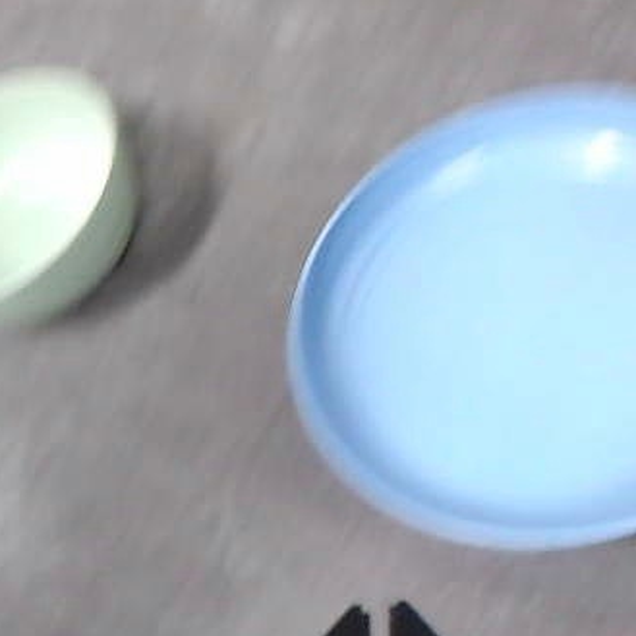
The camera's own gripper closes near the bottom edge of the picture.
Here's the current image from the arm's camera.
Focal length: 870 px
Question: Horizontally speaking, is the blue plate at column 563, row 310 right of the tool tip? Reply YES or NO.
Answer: YES

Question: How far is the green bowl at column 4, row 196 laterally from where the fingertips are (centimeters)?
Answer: left 20.4cm

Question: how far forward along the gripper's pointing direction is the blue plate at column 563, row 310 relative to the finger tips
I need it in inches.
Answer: about 9.4in

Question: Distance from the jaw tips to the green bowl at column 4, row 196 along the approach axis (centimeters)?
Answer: about 39.2cm

